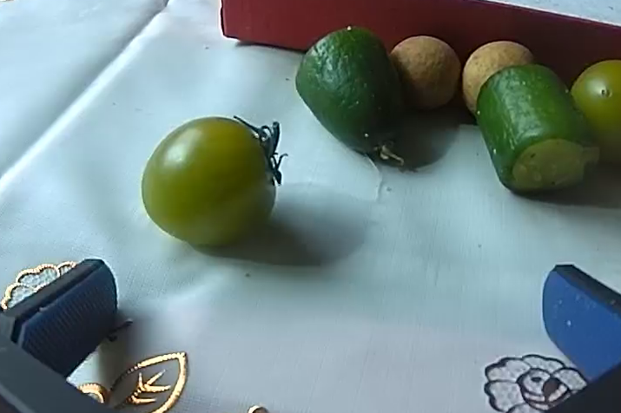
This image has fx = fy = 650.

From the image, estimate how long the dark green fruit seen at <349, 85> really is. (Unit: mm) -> Approximately 45 mm.
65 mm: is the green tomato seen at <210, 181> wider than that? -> No
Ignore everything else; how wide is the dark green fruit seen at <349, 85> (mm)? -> Roughly 27 mm.
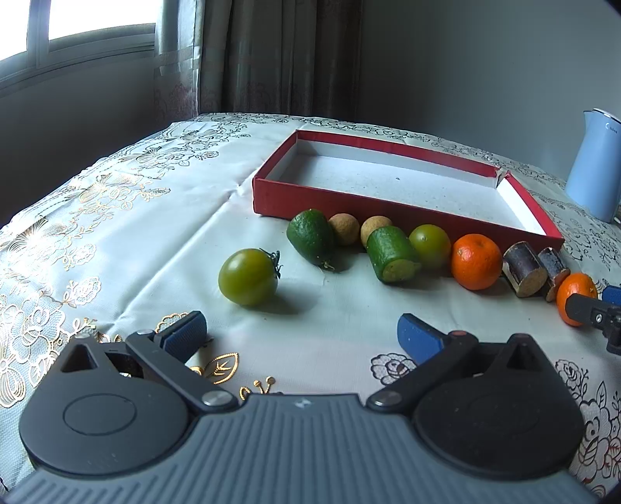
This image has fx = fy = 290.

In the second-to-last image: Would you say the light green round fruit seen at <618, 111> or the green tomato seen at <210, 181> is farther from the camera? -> The light green round fruit sits farther back.
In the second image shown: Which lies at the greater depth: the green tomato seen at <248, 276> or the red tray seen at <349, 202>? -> That's the red tray.
